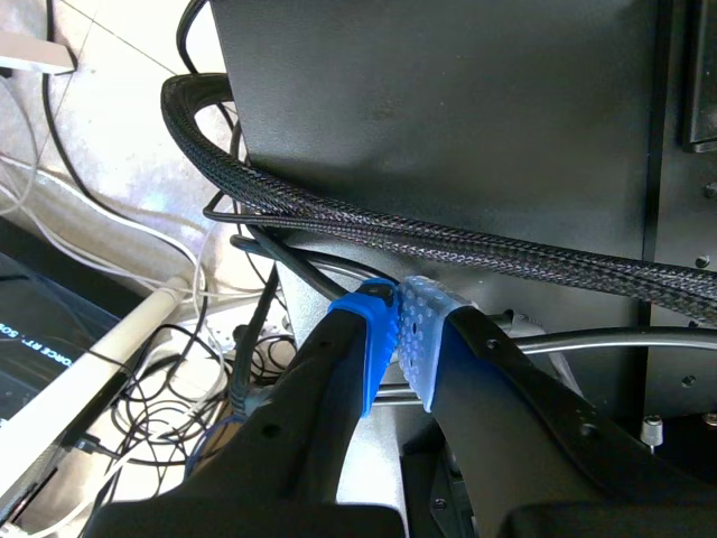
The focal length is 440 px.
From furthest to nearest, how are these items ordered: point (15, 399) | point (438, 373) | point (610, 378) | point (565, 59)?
point (15, 399)
point (610, 378)
point (565, 59)
point (438, 373)

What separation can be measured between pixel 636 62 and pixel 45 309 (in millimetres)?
1094

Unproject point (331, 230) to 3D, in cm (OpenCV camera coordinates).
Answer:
(-1.0, -1.5, 14.6)

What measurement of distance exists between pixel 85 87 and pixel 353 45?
0.909m

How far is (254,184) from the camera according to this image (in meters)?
0.147

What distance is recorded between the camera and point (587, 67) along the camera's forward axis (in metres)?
0.152

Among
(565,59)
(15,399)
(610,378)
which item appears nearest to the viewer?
(565,59)

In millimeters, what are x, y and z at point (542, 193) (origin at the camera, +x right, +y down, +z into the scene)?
(70, -33, 171)

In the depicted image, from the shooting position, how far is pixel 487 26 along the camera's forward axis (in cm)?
14.7

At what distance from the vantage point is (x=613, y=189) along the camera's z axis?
6.67 inches

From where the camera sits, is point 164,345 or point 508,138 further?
point 164,345

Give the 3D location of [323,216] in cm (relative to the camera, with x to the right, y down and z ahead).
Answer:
(-1.3, -2.0, 14.7)

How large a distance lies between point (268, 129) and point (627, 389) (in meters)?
0.199

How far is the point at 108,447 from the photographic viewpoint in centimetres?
118.3

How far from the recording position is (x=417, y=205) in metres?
0.173

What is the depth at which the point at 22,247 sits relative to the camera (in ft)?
3.047

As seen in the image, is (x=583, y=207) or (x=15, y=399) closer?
(x=583, y=207)

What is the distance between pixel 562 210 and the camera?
0.568 ft

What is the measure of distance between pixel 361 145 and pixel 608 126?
9.1cm

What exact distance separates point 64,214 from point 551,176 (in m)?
1.065

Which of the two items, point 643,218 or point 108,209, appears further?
point 108,209

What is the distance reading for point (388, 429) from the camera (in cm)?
22.0

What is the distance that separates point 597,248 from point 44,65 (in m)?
0.968
